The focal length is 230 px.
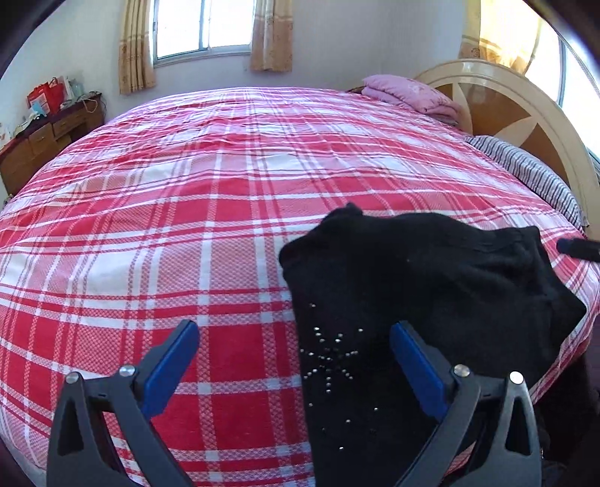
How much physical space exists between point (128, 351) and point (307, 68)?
2365 millimetres

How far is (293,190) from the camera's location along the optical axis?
0.724 ft

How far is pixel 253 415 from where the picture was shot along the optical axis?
9.8 cm

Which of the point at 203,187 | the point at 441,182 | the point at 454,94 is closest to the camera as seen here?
the point at 203,187

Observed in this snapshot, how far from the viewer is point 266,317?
0.436 feet

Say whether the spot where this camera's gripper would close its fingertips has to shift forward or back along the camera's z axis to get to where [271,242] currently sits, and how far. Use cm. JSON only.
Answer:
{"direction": "forward", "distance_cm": 3.7}

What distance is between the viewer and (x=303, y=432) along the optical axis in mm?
96

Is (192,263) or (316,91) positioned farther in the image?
(316,91)

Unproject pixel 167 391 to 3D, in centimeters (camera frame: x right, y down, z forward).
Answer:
(-4.9, 5.3, 6.9)

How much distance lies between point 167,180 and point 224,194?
0.081 metres

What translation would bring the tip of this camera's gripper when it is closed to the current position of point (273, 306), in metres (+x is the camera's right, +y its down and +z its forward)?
(-0.012, -0.005, 0.007)

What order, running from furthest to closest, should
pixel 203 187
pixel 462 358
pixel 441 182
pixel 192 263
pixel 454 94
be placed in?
pixel 454 94, pixel 441 182, pixel 203 187, pixel 192 263, pixel 462 358

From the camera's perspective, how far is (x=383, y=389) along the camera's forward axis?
9.4 centimetres

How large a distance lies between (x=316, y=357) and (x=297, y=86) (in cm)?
230.2

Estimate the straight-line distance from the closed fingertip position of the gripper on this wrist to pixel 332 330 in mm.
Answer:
27

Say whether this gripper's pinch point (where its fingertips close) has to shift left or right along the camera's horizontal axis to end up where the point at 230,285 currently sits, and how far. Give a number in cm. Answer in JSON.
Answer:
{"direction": "left", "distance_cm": 4.0}

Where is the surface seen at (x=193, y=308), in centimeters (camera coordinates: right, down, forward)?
(-6.1, 3.2, 13.0)

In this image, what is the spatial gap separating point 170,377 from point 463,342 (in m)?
0.148

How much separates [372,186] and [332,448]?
24.3 centimetres

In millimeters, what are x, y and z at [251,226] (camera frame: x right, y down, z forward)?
(-32, -23, 178)

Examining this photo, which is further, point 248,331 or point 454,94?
point 454,94

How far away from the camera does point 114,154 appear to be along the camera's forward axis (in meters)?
0.284

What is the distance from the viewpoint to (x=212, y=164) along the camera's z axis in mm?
249

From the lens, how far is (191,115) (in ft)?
1.505

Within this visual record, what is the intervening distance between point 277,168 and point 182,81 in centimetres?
220.9

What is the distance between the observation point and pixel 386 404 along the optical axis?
0.088 meters

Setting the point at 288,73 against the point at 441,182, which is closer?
the point at 441,182
